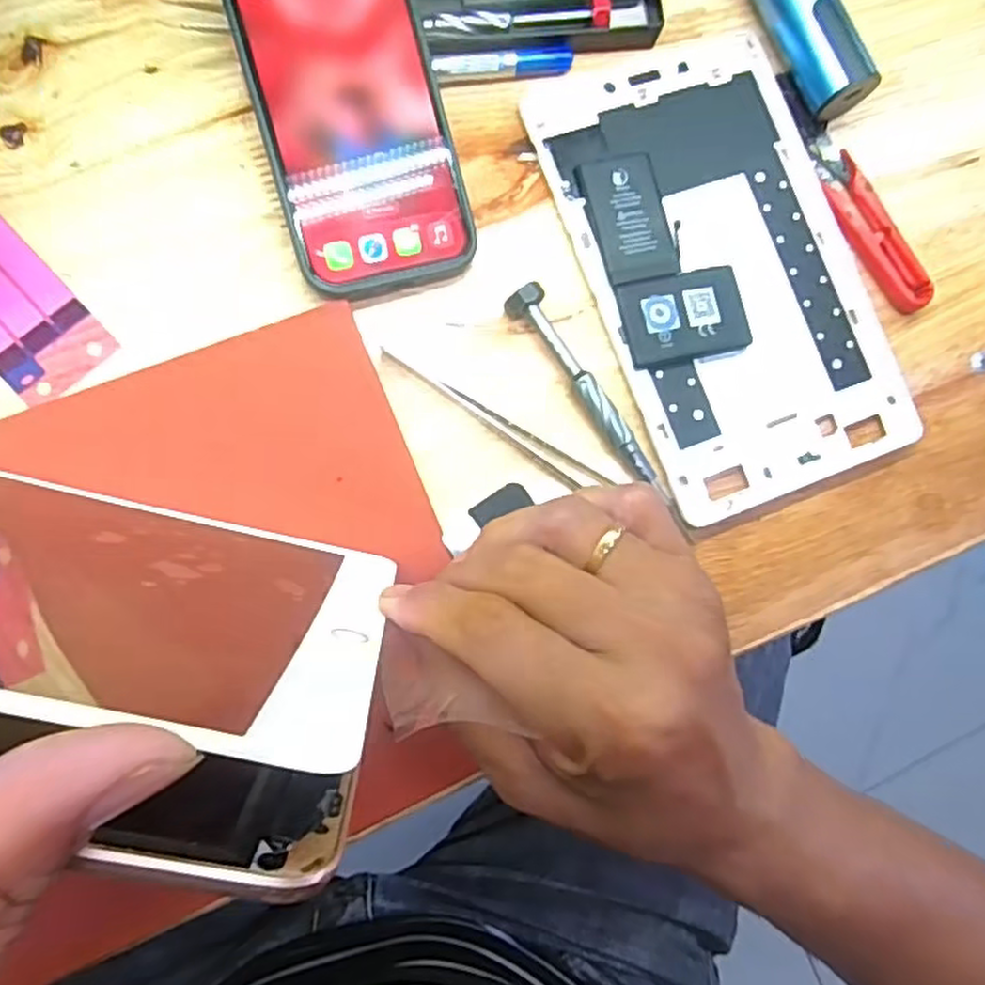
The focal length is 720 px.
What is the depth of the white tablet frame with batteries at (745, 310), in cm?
32.3
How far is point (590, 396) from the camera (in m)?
0.300
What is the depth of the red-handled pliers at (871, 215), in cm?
33.4
